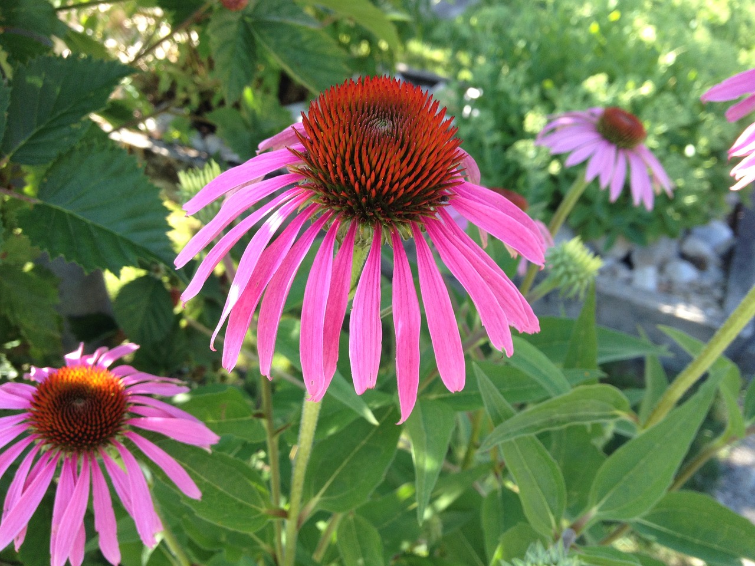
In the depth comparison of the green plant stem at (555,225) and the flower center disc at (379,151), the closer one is the flower center disc.
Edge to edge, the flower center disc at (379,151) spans 3.4 cm.
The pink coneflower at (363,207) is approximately 8.2 cm in width.
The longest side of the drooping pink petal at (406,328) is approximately 3.9 cm.
